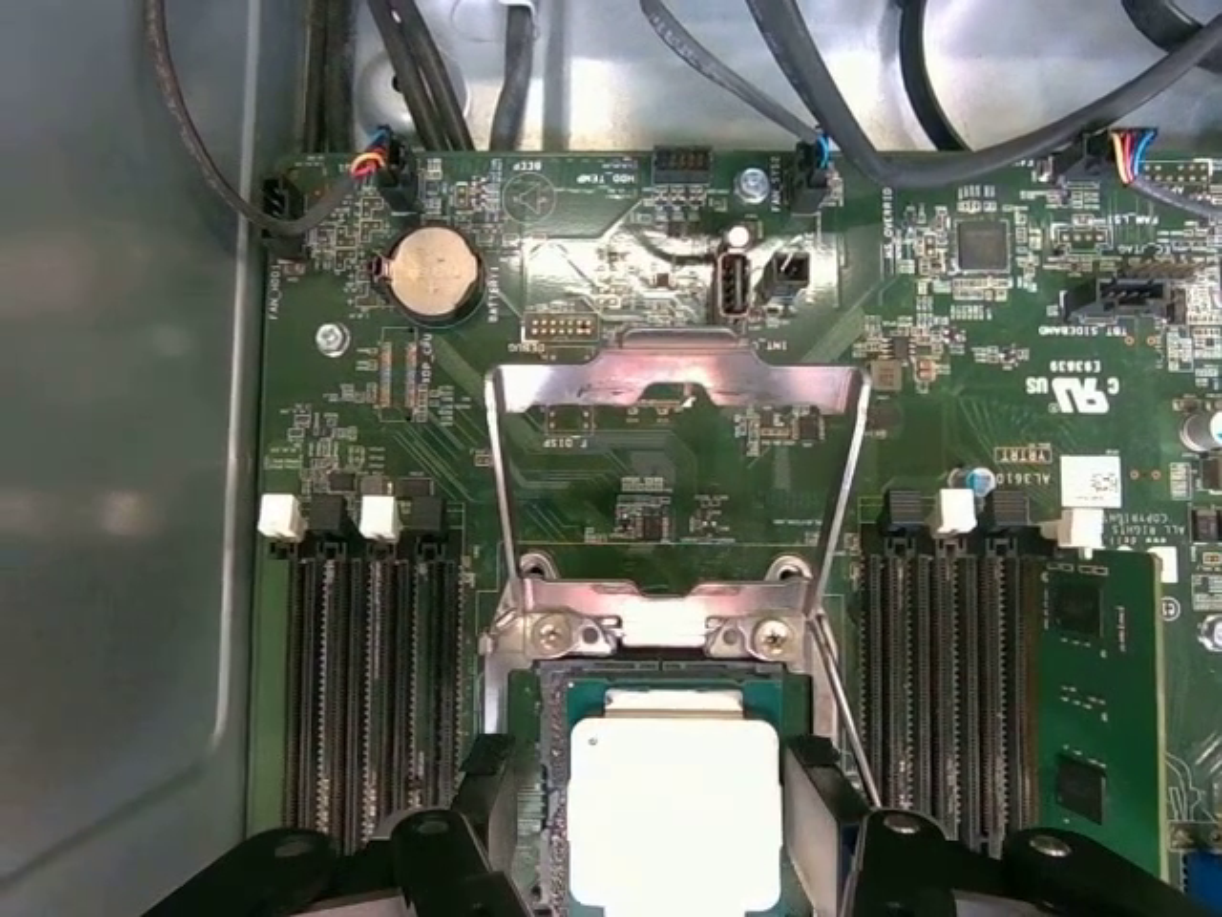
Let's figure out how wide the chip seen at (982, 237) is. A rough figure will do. 1 centimeter
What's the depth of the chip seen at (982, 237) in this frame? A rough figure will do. 17 centimeters
